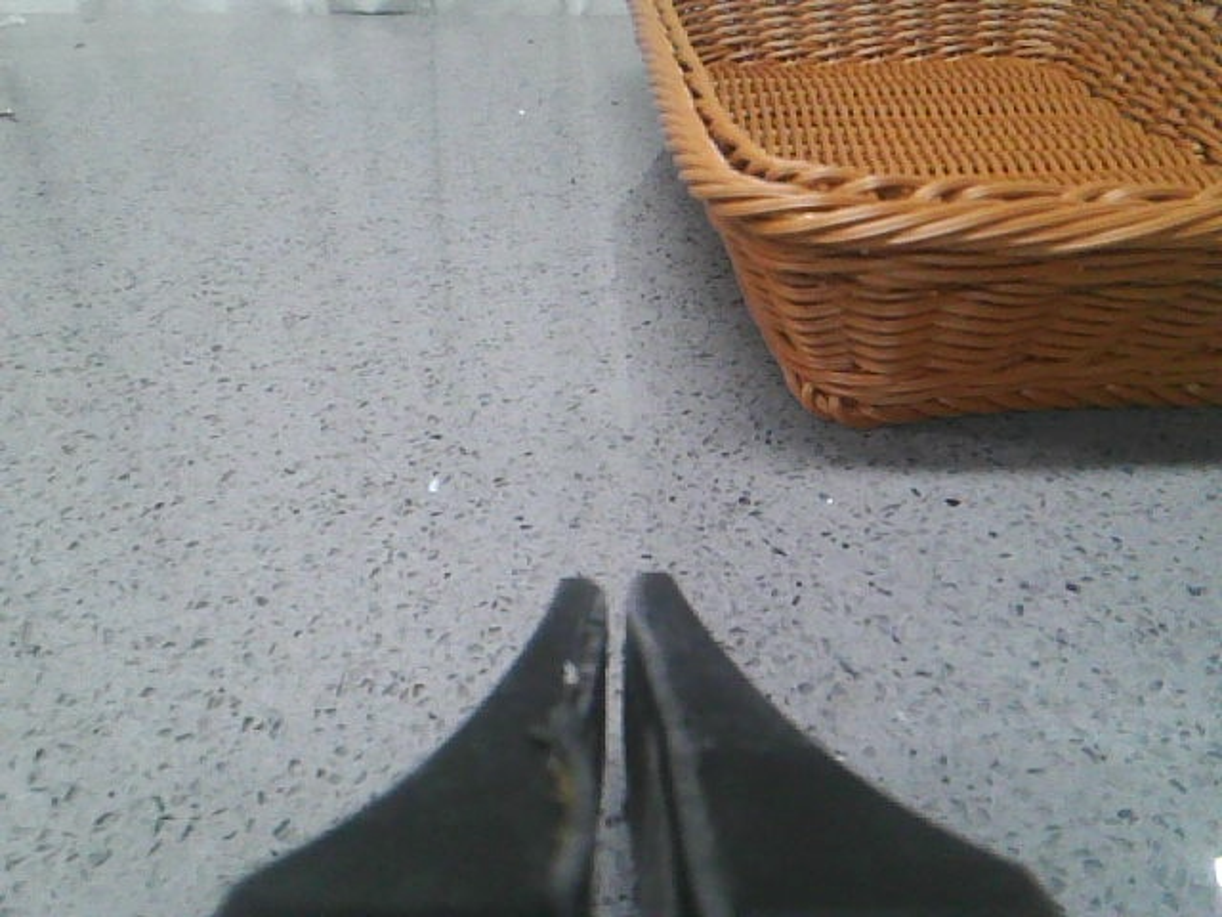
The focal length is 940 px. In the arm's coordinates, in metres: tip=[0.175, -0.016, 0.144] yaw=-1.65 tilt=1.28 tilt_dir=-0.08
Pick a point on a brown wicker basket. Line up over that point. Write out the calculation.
Brown wicker basket: at (955, 230)
Spot straight below the gripper: (598, 853)
Gap right in the image: about 0.060 m
Gap up in the image: about 0.080 m
Image right, in the arm's axes = (cos(yaw), sin(yaw)) = (cos(-1.65), sin(-1.65)) = (-0.079, -0.997)
Image up, in the arm's axes = (-sin(yaw), cos(yaw)) = (0.997, -0.079)
Move = gap right * image right + gap up * image up = 0.060 * (-0.079, -0.997) + 0.080 * (0.997, -0.079) = (0.075, -0.066) m
Target = tip + move = (0.175, -0.016) + (0.075, -0.066) = (0.250, -0.082) m
Distance to move = sqrt(0.075^2 + (-0.066)^2) = 0.100 m
Lined up before moving (within 0.02 m)? 0.100 >= 0.02, so no
